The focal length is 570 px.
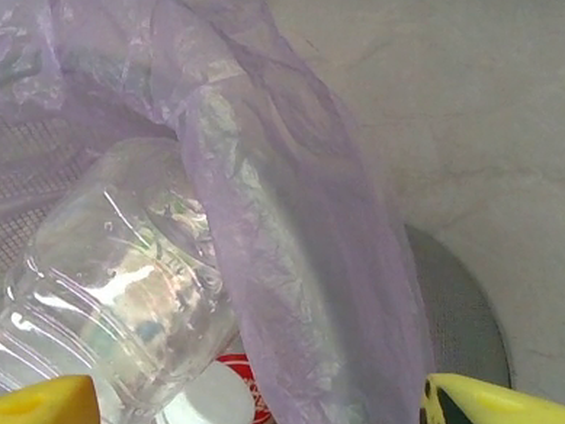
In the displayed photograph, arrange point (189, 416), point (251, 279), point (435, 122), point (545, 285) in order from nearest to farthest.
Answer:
point (251, 279) < point (189, 416) < point (545, 285) < point (435, 122)

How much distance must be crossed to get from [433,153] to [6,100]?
0.940 ft

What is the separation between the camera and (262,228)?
11.1cm

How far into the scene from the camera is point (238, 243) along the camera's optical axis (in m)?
0.113

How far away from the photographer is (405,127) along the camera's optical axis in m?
0.408

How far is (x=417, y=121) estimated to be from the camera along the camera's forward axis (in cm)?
40.5

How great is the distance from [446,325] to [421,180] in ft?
0.327

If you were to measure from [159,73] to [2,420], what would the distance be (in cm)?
8.4

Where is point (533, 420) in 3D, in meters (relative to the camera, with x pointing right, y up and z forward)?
(0.032, -0.026, 0.075)

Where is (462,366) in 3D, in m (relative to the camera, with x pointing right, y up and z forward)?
(0.107, -0.092, 0.349)

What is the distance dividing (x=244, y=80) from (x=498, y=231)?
291mm

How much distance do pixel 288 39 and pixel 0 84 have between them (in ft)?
1.046

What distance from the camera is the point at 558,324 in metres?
0.347

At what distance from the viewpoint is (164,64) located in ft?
0.426

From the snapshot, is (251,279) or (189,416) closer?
(251,279)

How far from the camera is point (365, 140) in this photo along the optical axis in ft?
1.387

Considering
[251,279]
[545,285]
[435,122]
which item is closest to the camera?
[251,279]

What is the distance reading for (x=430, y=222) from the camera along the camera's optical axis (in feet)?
1.285

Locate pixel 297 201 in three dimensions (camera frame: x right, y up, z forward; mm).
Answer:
(3, 2, 115)

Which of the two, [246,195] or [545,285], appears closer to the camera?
[246,195]

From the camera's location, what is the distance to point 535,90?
36.7 centimetres

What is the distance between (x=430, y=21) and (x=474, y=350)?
0.226 metres

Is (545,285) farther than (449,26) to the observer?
No
